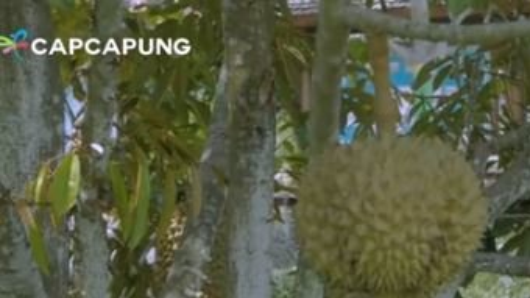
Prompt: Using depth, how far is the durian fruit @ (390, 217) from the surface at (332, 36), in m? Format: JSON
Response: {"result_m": 0.26}

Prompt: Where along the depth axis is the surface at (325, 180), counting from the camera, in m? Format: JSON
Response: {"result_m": 3.02}

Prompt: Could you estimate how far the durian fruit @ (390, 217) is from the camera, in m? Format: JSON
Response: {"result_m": 2.98}

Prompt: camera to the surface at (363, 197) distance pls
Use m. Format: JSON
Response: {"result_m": 2.98}

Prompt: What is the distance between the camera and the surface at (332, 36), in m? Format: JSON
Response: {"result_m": 3.00}

